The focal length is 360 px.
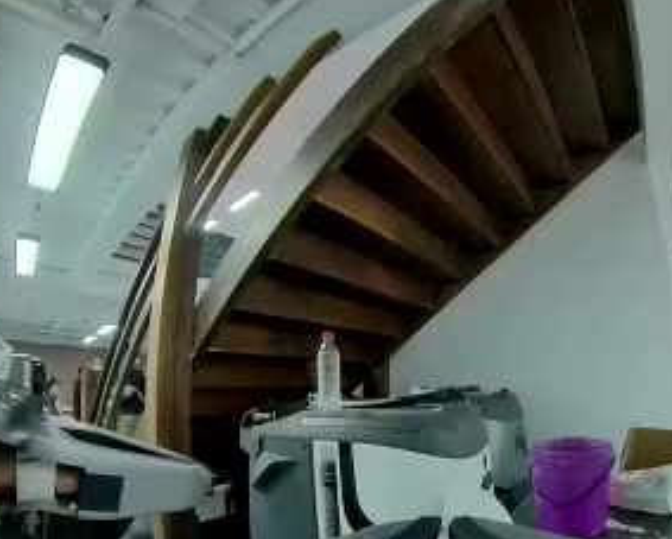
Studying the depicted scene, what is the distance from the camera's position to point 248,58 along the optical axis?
1.392m

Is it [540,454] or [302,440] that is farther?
[302,440]

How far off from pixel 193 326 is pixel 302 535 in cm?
104.2

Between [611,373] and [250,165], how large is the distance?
1.942 metres

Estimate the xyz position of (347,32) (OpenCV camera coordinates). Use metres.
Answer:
(-0.001, -0.846, 1.238)

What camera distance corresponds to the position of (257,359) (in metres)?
1.970

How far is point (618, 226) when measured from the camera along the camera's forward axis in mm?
1514

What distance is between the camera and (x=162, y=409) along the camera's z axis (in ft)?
4.627

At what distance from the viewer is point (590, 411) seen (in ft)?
4.580

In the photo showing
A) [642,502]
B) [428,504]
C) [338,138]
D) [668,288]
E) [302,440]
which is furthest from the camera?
[668,288]

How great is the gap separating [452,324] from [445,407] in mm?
1204

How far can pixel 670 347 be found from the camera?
1212mm

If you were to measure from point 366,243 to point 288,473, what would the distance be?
3.317ft

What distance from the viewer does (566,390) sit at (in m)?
1.505

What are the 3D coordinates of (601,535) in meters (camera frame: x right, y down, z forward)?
(0.422, 0.443, 0.380)

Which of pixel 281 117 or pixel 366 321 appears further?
pixel 366 321

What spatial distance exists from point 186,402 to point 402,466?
43.10 inches

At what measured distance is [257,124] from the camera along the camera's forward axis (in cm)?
141.7

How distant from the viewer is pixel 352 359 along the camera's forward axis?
2.211m

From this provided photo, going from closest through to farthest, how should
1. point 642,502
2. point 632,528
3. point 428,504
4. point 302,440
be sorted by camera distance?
point 632,528 < point 642,502 < point 428,504 < point 302,440

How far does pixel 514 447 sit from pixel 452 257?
1049mm

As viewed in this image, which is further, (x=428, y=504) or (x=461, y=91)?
(x=461, y=91)

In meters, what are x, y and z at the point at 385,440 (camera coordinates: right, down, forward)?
(0.099, 0.388, 0.759)
